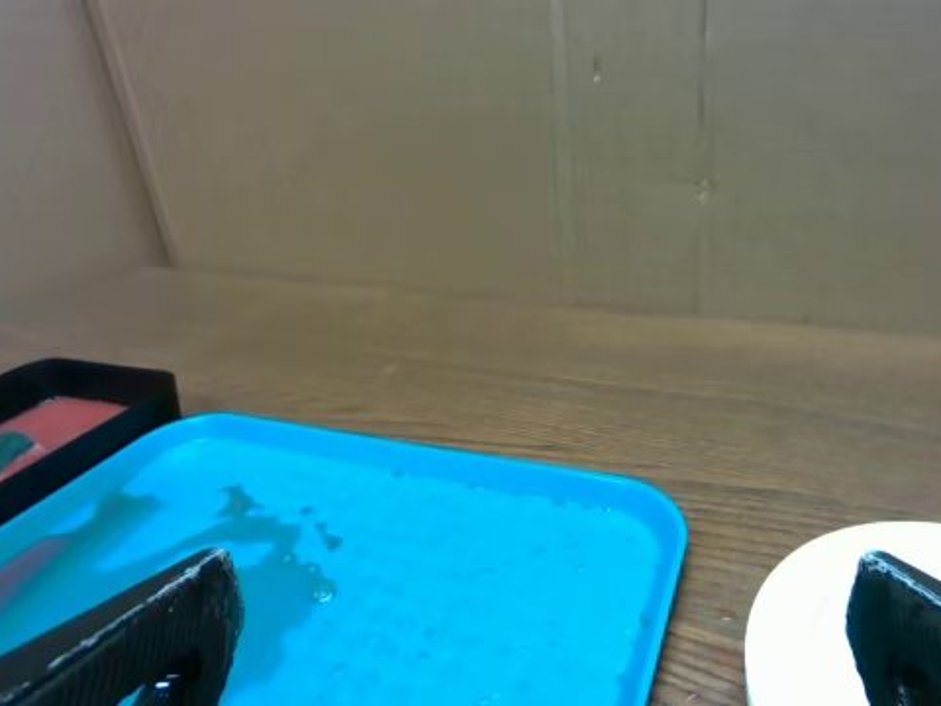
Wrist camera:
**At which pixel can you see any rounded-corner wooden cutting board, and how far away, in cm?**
not in this picture

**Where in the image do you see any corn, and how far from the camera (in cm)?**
corn not visible

